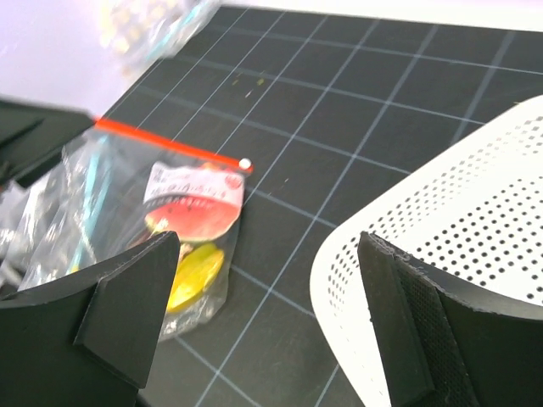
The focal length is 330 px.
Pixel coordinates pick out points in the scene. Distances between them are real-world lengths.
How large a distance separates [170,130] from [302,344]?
0.437 m

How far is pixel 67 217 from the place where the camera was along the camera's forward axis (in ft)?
1.749

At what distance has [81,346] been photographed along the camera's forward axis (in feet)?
0.248

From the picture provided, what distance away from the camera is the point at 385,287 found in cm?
11.6

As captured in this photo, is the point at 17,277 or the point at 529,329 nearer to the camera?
the point at 529,329

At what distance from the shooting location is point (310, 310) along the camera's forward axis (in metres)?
0.372

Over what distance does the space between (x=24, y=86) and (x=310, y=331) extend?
0.663m

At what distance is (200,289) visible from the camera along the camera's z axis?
376mm

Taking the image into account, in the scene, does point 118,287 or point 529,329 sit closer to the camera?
point 529,329

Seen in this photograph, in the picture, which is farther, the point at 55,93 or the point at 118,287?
the point at 55,93

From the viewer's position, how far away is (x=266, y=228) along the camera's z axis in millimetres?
442

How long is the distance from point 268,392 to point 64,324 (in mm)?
324

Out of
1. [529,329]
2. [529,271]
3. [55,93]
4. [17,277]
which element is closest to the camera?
[529,329]

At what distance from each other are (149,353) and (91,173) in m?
0.503

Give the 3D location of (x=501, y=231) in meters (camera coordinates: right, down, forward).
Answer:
(0.244, 0.030, 0.351)

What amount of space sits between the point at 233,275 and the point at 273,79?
1.186 ft

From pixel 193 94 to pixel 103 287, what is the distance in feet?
1.998

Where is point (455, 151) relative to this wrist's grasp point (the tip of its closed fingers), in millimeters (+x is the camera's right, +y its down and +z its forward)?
(182, -69, 174)

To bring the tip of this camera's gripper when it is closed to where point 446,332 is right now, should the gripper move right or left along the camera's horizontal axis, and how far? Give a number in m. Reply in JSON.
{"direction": "right", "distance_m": 0.043}

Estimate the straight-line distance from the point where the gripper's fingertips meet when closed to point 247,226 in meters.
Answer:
0.304

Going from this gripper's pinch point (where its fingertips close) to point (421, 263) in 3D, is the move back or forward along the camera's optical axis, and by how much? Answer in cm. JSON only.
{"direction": "back", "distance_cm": 4.3}

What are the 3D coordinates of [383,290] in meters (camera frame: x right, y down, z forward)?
(0.040, 0.031, 0.118)

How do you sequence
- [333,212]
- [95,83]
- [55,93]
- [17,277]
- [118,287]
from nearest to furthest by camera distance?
[118,287], [333,212], [17,277], [55,93], [95,83]

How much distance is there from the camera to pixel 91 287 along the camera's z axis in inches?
3.22

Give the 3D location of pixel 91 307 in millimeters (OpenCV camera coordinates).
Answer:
(-44, 25, 79)

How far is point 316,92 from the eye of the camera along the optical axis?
545 millimetres

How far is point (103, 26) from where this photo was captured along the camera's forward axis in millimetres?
675
